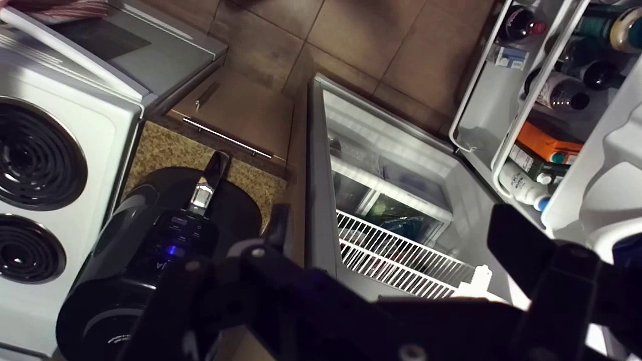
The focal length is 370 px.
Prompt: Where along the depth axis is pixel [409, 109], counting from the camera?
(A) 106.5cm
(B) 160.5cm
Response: (B)

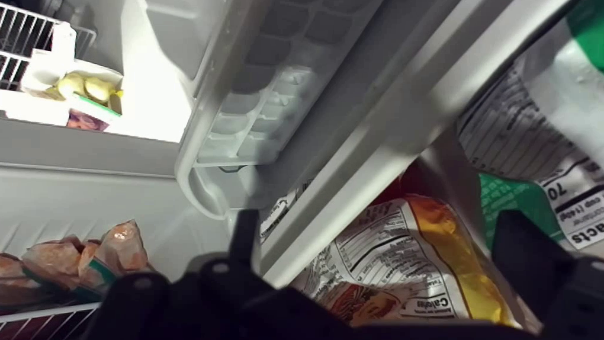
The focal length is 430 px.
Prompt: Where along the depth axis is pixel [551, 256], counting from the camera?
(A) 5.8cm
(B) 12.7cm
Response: (B)

